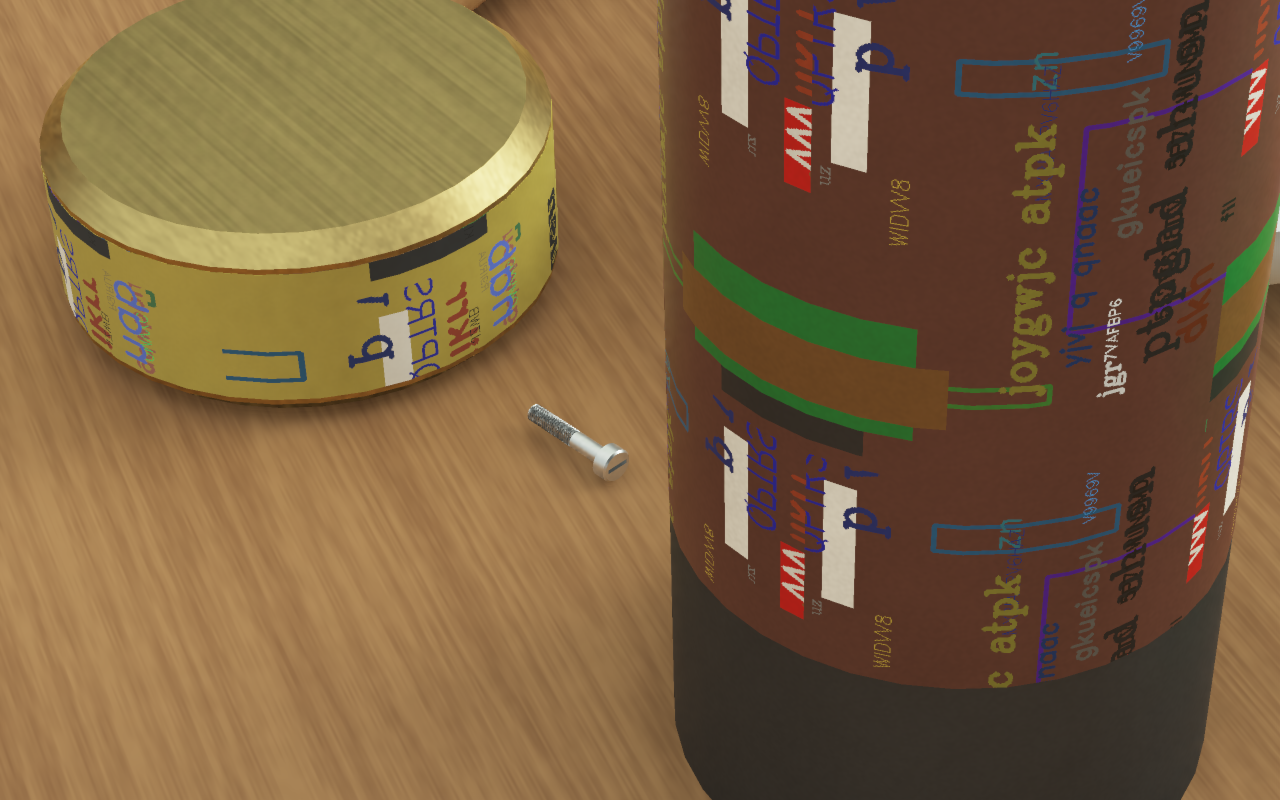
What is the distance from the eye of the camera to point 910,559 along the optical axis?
0.35 meters

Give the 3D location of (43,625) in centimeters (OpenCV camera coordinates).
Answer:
(-8.9, 3.4, 43.5)

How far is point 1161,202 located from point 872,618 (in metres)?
0.07

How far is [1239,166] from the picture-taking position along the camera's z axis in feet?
1.07

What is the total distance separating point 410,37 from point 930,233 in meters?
0.19

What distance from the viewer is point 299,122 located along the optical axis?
475mm

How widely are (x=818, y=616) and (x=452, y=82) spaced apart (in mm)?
154

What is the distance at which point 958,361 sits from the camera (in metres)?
0.33

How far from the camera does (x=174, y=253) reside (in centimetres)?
45.3

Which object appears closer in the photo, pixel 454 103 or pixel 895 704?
pixel 895 704

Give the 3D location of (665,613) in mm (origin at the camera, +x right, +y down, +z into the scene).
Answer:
(4, 32, 434)

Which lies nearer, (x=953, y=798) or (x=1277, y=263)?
(x=953, y=798)

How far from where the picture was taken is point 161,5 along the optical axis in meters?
0.57

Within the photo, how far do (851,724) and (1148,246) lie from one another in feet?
0.27

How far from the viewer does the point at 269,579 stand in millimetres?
442

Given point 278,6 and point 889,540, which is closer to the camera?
point 889,540

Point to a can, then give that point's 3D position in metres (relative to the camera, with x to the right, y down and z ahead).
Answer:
(302, 195), at (-0.053, -0.032, 0.459)

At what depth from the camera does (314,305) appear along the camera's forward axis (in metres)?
0.46
